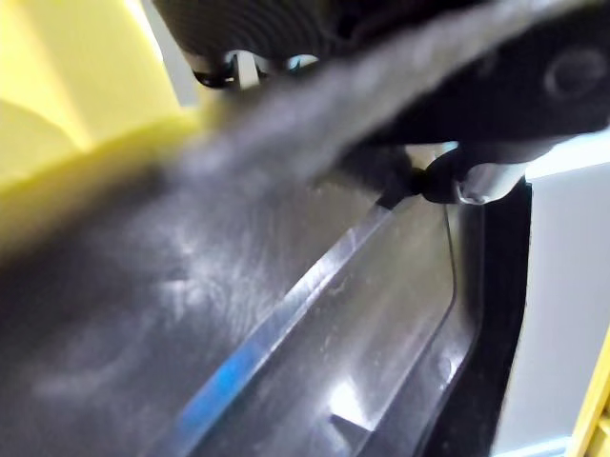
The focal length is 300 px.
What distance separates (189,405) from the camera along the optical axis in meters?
0.07

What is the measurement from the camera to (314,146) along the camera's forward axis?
0.07m

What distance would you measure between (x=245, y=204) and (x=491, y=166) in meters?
0.06

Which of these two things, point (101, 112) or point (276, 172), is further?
point (101, 112)

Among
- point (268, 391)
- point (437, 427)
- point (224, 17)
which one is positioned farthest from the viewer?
point (437, 427)

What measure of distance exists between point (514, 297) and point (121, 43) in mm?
262

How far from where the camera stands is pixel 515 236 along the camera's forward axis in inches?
6.42

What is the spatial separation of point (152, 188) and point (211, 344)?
0.04 metres

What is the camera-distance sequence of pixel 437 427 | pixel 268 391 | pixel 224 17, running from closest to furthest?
pixel 224 17
pixel 268 391
pixel 437 427

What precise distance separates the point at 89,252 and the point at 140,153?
0.109 ft

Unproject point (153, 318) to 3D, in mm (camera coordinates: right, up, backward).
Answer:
(-40, -18, -76)

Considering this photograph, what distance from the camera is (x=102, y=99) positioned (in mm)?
156

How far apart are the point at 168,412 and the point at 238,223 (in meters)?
0.05

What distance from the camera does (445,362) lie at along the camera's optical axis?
0.503 ft

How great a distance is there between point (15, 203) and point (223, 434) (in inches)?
2.69

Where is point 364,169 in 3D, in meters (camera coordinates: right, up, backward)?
(0.016, 0.023, -0.088)

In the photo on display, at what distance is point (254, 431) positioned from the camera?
81 mm

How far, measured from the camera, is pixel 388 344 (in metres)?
0.13

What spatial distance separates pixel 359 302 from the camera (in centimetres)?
10.6

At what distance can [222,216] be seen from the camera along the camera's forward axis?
0.08 metres

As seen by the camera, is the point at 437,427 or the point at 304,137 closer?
the point at 304,137

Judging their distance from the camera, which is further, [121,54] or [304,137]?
[121,54]

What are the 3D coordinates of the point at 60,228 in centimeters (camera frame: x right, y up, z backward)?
(-5.7, 0.4, -6.7)
